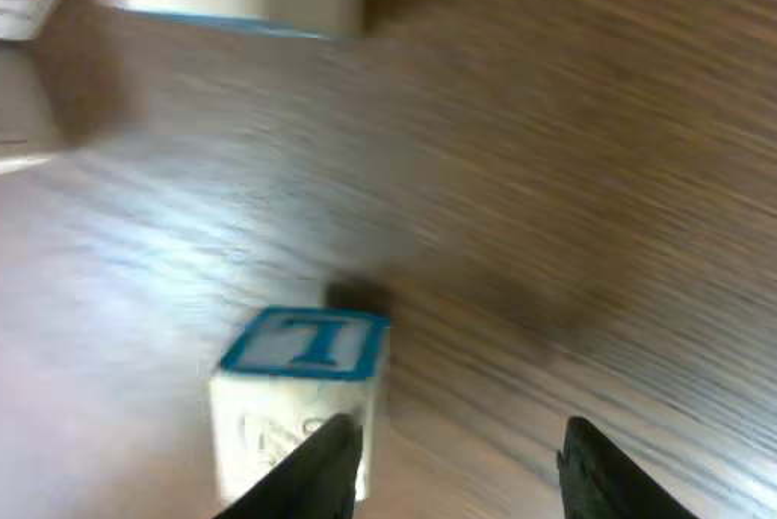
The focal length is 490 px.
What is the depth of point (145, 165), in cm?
12.8
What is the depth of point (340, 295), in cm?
12.1
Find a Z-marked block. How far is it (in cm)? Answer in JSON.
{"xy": [300, 369], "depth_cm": 9.7}
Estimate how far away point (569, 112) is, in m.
0.092
